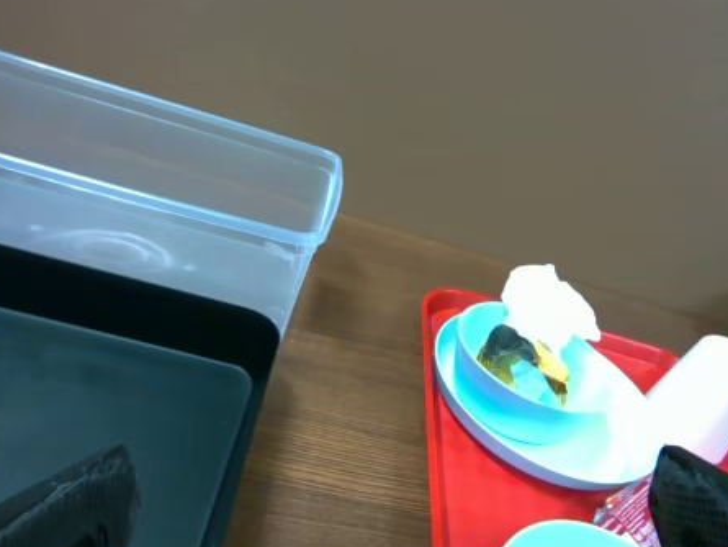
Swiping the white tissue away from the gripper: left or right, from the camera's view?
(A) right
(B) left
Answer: A
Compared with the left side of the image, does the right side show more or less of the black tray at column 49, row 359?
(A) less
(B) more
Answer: A
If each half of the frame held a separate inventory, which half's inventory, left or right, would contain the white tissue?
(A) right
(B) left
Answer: A
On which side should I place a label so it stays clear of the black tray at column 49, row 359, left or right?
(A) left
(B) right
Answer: B
